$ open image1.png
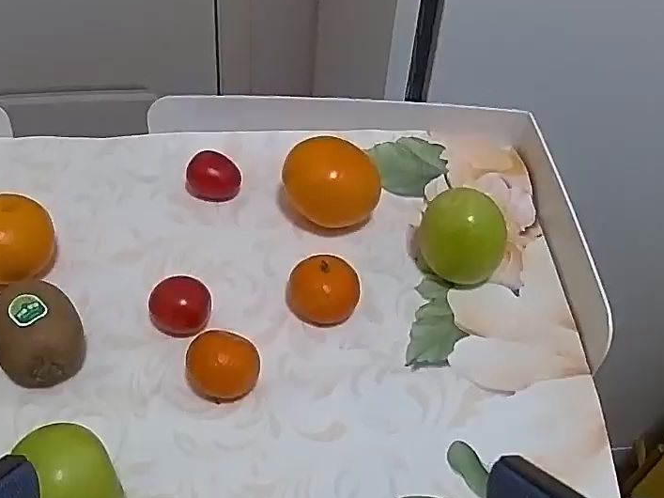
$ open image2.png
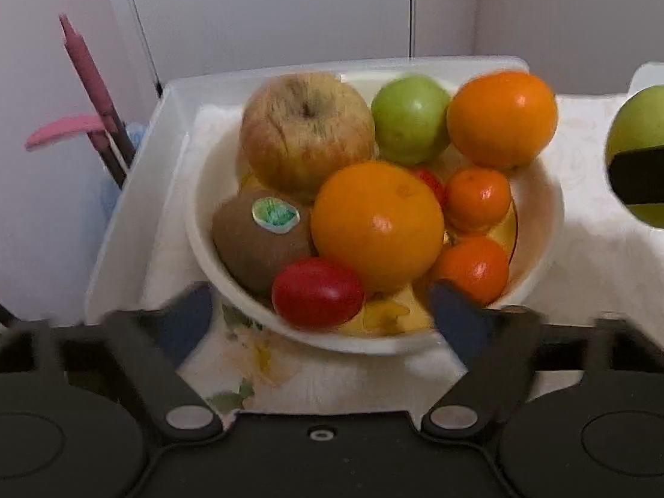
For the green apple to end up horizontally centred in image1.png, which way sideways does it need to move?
right
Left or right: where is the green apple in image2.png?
right
